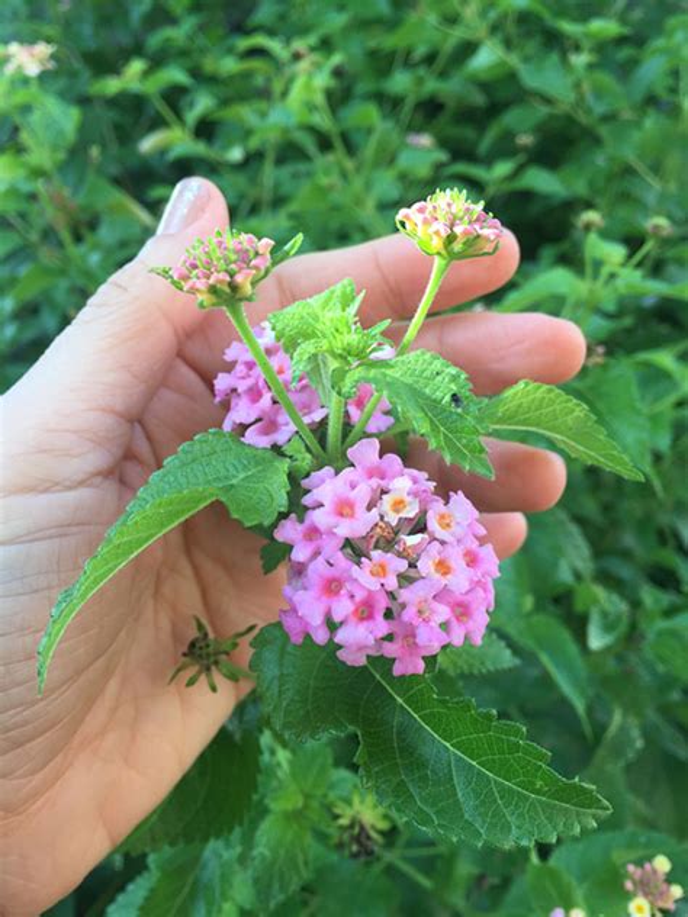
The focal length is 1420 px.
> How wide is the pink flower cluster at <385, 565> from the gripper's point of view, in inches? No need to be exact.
Approximately 2 inches
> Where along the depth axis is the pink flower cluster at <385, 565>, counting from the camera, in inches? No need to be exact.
Approximately 11 inches
